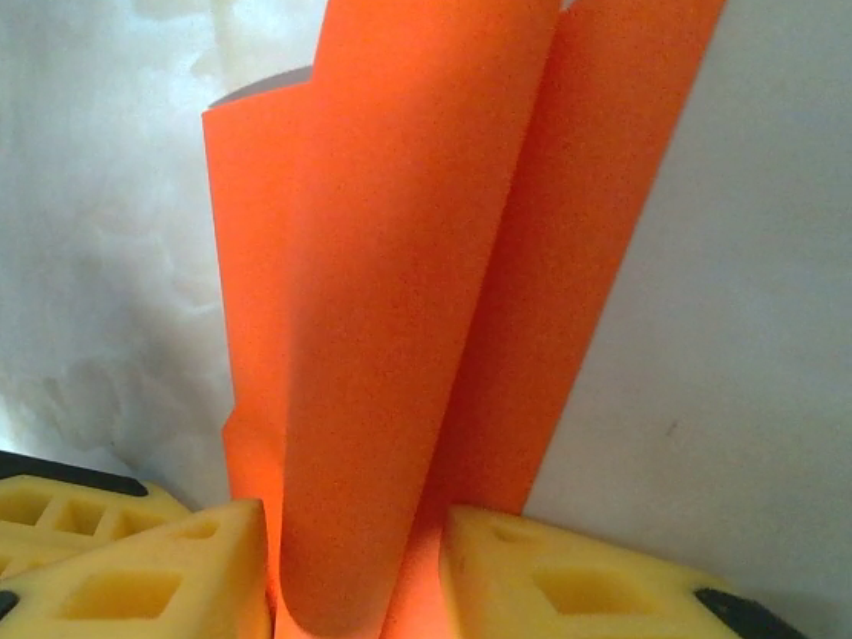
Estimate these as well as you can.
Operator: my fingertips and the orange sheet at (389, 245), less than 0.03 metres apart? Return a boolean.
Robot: false
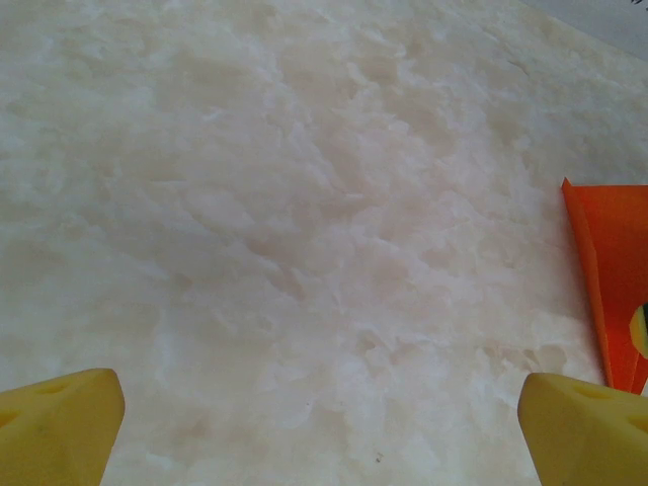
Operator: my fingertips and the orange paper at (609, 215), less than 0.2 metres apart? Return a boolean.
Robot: false
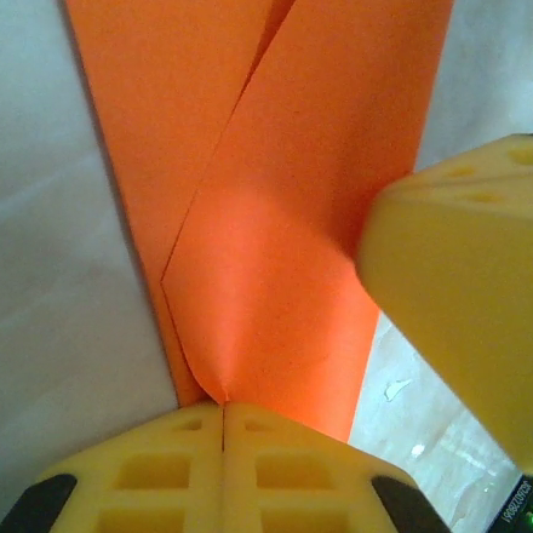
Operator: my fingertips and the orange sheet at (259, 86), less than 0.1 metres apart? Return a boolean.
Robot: true
